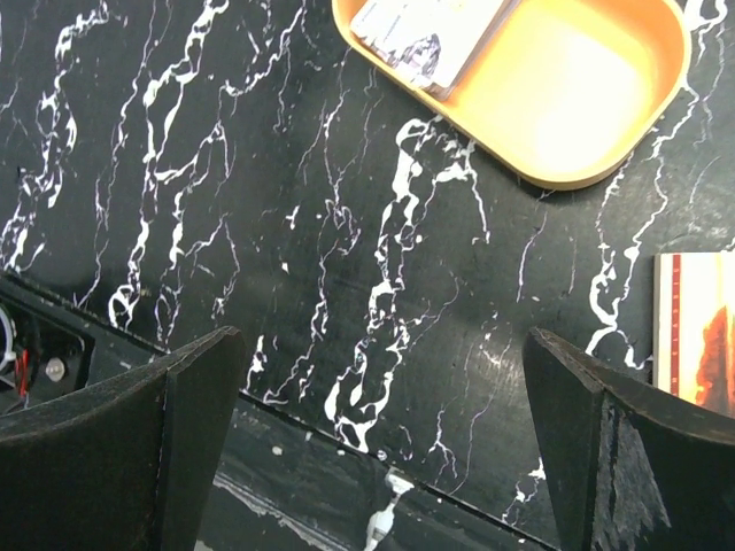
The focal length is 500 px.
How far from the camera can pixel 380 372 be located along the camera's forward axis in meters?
0.323

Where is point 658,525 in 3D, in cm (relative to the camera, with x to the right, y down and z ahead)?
(4.2, 3.6, 6.8)

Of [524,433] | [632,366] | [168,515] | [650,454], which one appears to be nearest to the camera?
[650,454]

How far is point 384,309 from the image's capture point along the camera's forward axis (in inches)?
12.63

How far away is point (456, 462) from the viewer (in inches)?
11.94

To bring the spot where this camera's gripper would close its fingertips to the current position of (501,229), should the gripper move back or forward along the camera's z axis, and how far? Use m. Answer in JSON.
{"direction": "forward", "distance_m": 0.140}

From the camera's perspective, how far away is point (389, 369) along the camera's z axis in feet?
1.049

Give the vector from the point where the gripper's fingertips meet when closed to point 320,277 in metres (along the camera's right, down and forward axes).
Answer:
(-0.035, -0.018, 0.190)

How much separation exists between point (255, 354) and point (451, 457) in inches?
6.07

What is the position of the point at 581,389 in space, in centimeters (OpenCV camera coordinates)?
(4.3, 2.3, 9.7)

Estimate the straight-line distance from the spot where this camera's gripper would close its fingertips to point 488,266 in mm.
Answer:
161

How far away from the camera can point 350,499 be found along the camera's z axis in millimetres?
334

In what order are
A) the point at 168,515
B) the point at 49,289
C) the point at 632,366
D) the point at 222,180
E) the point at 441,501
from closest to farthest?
the point at 168,515
the point at 632,366
the point at 441,501
the point at 222,180
the point at 49,289

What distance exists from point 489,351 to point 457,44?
17.5cm

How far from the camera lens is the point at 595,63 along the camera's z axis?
0.264m

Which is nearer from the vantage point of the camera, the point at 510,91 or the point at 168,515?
the point at 168,515

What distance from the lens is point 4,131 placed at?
465 mm

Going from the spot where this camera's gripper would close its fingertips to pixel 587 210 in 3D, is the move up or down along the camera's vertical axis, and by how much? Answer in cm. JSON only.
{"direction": "up", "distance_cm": 5.6}

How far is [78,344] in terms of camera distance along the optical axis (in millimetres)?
425

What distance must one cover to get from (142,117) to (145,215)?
0.076 m

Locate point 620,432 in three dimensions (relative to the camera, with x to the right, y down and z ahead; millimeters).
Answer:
(43, 27, 81)

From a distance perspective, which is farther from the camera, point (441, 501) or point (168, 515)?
point (441, 501)

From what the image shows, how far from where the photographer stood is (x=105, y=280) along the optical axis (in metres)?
0.419

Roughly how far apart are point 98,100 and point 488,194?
0.328m

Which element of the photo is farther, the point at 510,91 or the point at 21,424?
the point at 510,91

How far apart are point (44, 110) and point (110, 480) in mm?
461

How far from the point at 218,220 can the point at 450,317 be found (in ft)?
0.607
